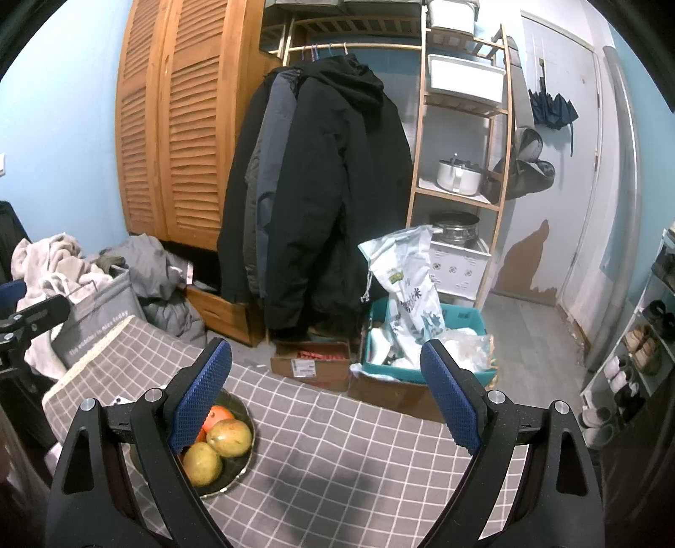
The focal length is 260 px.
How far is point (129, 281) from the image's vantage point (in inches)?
23.00

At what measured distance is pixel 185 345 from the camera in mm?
532

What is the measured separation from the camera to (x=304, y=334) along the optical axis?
0.99m

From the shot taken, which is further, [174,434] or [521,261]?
[521,261]

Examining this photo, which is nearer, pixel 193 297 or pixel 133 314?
pixel 133 314

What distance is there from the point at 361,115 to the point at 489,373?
2.474 ft

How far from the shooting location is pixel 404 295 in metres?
0.59

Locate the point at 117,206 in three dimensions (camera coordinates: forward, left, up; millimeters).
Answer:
(937, 1023, 324)

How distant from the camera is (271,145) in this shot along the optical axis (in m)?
0.58

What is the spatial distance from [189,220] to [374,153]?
67.2cm

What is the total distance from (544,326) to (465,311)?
1.04 metres

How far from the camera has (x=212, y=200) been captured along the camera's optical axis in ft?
2.50

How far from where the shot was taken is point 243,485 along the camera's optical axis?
0.28m

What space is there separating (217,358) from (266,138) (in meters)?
0.62

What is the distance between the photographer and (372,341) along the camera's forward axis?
0.68 meters

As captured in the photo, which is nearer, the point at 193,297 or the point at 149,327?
the point at 149,327

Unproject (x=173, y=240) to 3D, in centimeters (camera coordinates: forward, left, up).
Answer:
(91.1, 61.2, 12.9)

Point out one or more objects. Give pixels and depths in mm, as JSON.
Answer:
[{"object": "checked table", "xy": [359, 455], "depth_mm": 355}]
